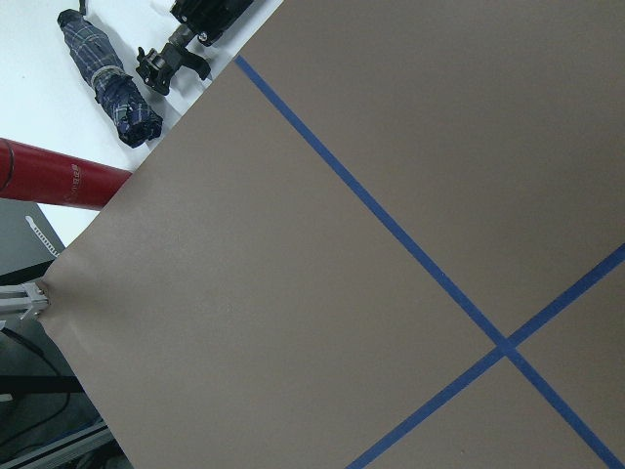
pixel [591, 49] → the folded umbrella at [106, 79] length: 56.9 cm
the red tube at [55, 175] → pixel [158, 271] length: 16.1 cm
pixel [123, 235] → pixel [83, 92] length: 29.5 cm
